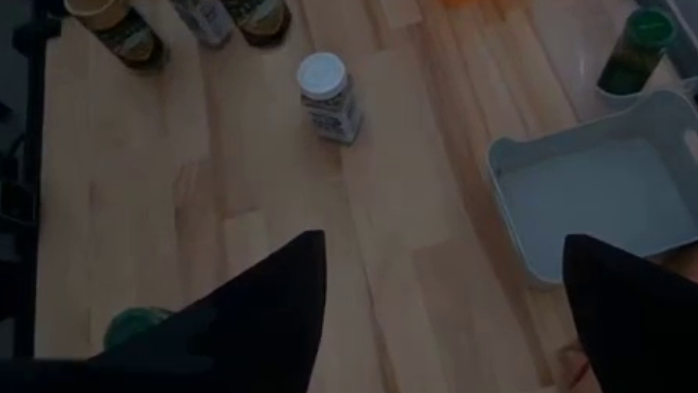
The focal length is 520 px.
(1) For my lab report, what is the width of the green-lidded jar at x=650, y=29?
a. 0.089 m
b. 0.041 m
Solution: b.
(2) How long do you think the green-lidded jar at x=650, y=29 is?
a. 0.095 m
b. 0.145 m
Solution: a.
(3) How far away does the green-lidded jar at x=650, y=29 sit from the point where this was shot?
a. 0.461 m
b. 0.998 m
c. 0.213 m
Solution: a.
